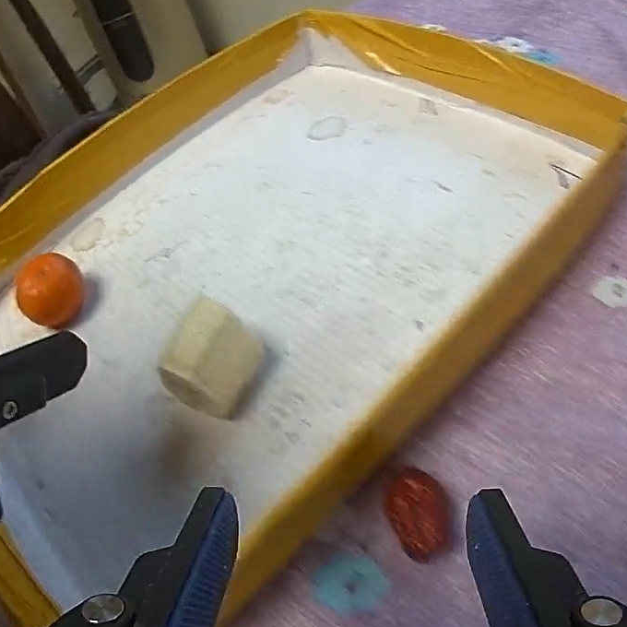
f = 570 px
The real-world width of the pale fruit chunk located at (213, 357) is close to 3.2 cm.
The orange located at (50, 282) and the pale fruit chunk located at (213, 357) differ in depth, and the closer of them is the pale fruit chunk.
